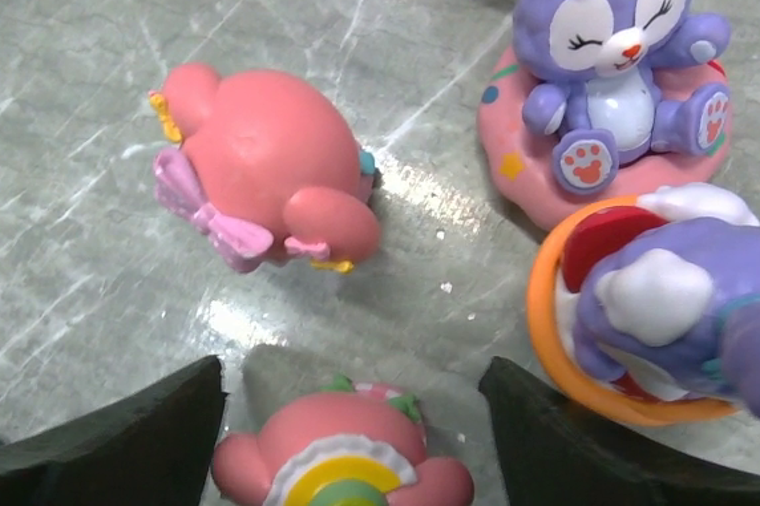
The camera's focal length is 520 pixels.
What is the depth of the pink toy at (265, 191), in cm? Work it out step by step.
True size ~ 4.1 cm
Opposite edges: (265, 71), (265, 260)
Size in pixels = 260 - 71 = 189 px
Distance from the camera = focal length * true size / size in pixels = 520 * 4.1 / 189 = 11.3 cm
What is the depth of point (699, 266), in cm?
7.5
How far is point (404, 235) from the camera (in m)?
0.156
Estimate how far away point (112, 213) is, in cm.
16.9
